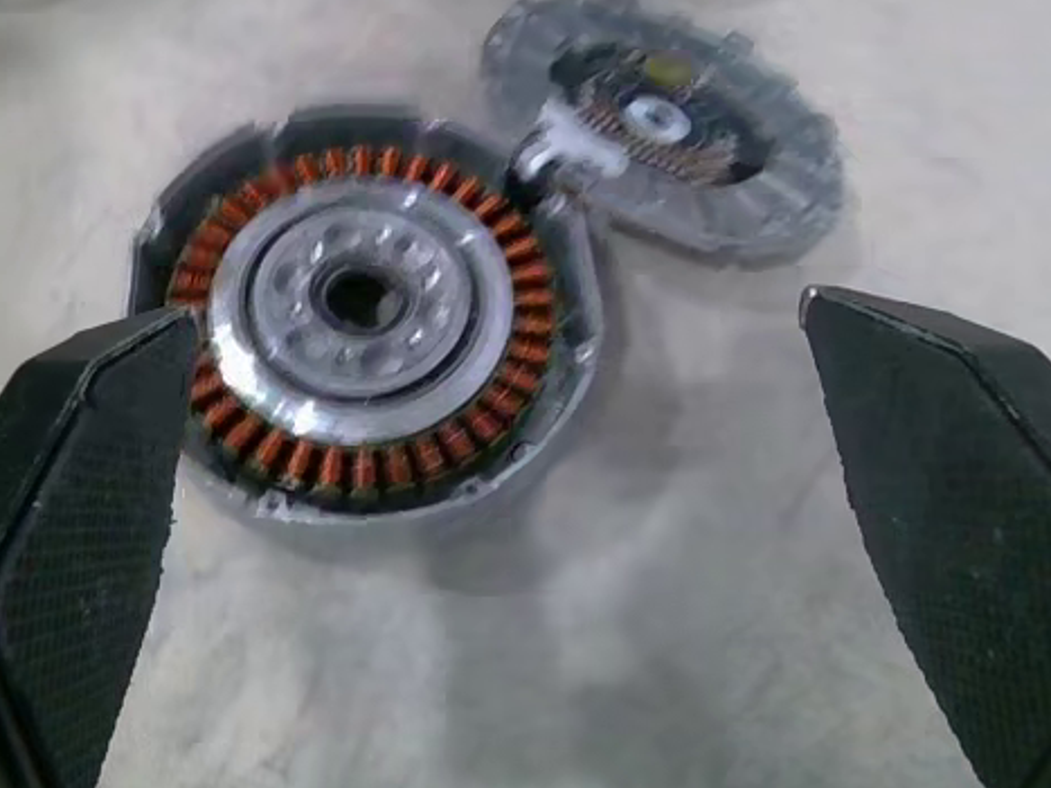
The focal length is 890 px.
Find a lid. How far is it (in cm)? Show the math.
Position in the image: (656, 113)
Opposite edges: (484, 46), (843, 196)
Size in pixels = sqrt((843 - 484)^2 + (196 - 46)^2) = 389 px
Actual size ≈ 9.3 cm
Distance = focal length * actual size / size in pixels = 890 * 9.3 / 389 = 21.3 cm
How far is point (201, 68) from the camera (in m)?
0.246
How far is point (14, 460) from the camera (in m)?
0.066
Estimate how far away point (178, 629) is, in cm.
16.8
